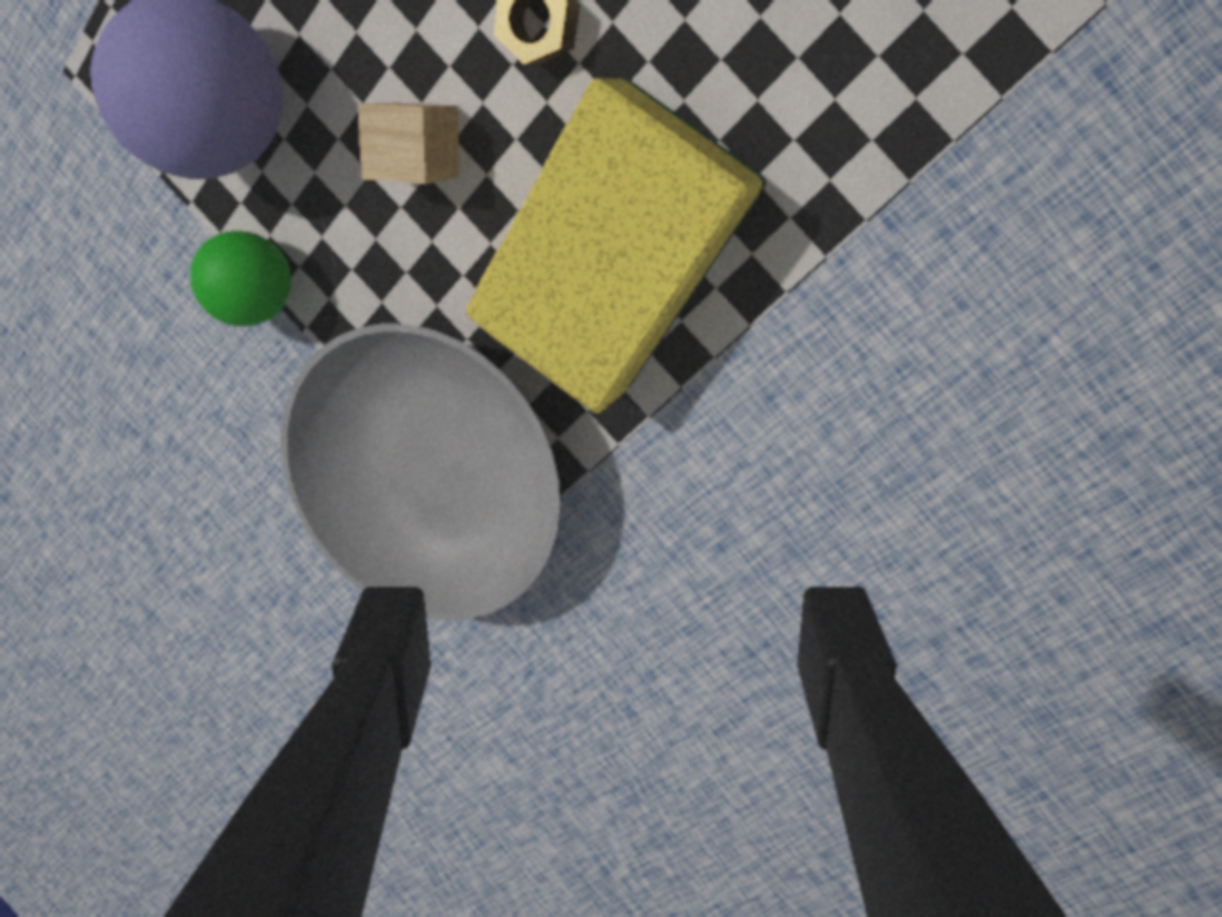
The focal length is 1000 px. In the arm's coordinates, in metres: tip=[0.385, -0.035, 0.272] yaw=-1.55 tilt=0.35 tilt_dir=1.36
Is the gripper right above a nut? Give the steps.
Nut: pixel (550, 42)
Going straight down, the gripper lands at: (824, 326)
Offset right in the image ~ -0.099 m
Offset up in the image ~ 0.095 m
Image right, in the arm's axes = (cos(yaw), sin(yaw)) = (cos(-1.55), sin(-1.55)) = (0.021, -1.000)
Image up, in the arm's axes = (-sin(yaw), cos(yaw)) = (1.000, 0.021)
Move = offset right * image right + offset up * image up = -0.099 * (0.021, -1.000) + 0.095 * (1.000, 0.021) = (0.093, 0.101) m
Target = tip + move = (0.385, -0.035) + (0.093, 0.101) = (0.478, 0.066) m
Length of the move = sqrt(0.093**2 + 0.101**2) = 0.137 m
Lined up (within 0.02 m)? 0.137 >= 0.02, so no
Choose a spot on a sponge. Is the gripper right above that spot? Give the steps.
Sponge: pixel (611, 241)
Going straight down, the gripper lands at: (824, 326)
Offset right in the image ~ -0.069 m
Offset up in the image ~ 0.031 m
Image right, in the arm's axes = (cos(yaw), sin(yaw)) = (cos(-1.55), sin(-1.55)) = (0.021, -1.000)
Image up, in the arm's axes = (-sin(yaw), cos(yaw)) = (1.000, 0.021)
Move = offset right * image right + offset up * image up = -0.069 * (0.021, -1.000) + 0.031 * (1.000, 0.021) = (0.030, 0.070) m
Target = tip + move = (0.385, -0.035) + (0.030, 0.070) = (0.415, 0.035) m
Length of the move = sqrt(0.030**2 + 0.070**2) = 0.076 m
Lined up (within 0.02 m)? 0.076 >= 0.02, so no
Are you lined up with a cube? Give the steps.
Cube: pixel (409, 142)
Going straight down, the gripper lands at: (824, 326)
Offset right in the image ~ -0.151 m
Offset up in the image ~ 0.062 m
Image right, in the arm's axes = (cos(yaw), sin(yaw)) = (cos(-1.55), sin(-1.55)) = (0.021, -1.000)
Image up, in the arm's axes = (-sin(yaw), cos(yaw)) = (1.000, 0.021)
Move = offset right * image right + offset up * image up = -0.151 * (0.021, -1.000) + 0.062 * (1.000, 0.021) = (0.059, 0.152) m
Target = tip + move = (0.385, -0.035) + (0.059, 0.152) = (0.444, 0.117) m
Length of the move = sqrt(0.059**2 + 0.152**2) = 0.163 m
Lined up (within 0.02 m)? 0.163 >= 0.02, so no
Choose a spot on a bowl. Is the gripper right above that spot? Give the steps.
Bowl: pixel (421, 469)
Going straight down, the gripper lands at: (824, 326)
Offset right in the image ~ -0.170 m
Offset up in the image ~ -0.076 m
Image right, in the arm's axes = (cos(yaw), sin(yaw)) = (cos(-1.55), sin(-1.55)) = (0.021, -1.000)
Image up, in the arm's axes = (-sin(yaw), cos(yaw)) = (1.000, 0.021)
Move = offset right * image right + offset up * image up = -0.170 * (0.021, -1.000) + (-0.076) * (1.000, 0.021) = (-0.080, 0.168) m
Target = tip + move = (0.385, -0.035) + (-0.080, 0.168) = (0.305, 0.133) m
Length of the move = sqrt((-0.080)**2 + 0.168**2) = 0.186 m
Lined up (within 0.02 m)? 0.186 >= 0.02, so no
